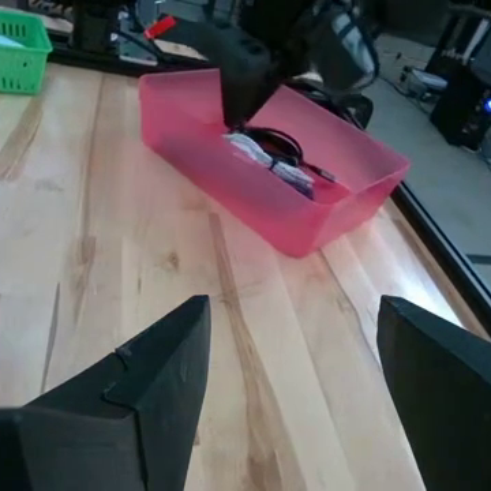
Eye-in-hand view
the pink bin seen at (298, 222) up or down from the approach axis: down
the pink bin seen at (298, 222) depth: 37.6 centimetres
